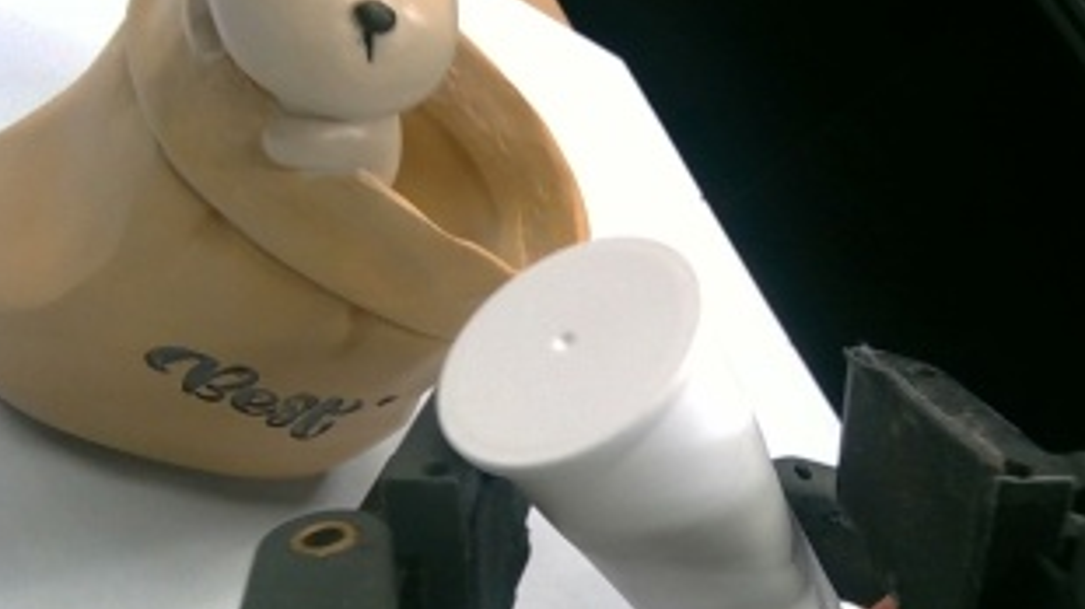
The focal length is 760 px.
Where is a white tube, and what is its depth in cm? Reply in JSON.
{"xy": [589, 397], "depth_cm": 7.6}
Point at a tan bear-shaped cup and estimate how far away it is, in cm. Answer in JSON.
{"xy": [239, 229], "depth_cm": 10.0}
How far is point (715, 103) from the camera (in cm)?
116.2
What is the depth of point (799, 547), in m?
0.099
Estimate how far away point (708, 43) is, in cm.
115.5
